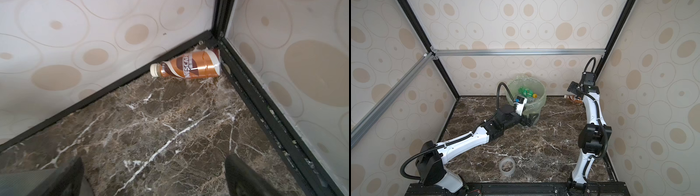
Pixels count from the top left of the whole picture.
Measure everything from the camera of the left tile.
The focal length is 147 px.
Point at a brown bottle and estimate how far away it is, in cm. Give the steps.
Position in the image: (189, 66)
Edge pixels: (150, 66), (220, 62)
Span in pixels = √((220 - 150)² + (66 - 62)²) = 70 px
Physical span ≈ 16.4 cm
Depth = focal length · physical span / span in pixels = 147 · 16.4 / 70 = 34.4 cm
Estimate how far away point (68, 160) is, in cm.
38.9
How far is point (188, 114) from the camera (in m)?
0.344
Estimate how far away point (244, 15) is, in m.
0.323
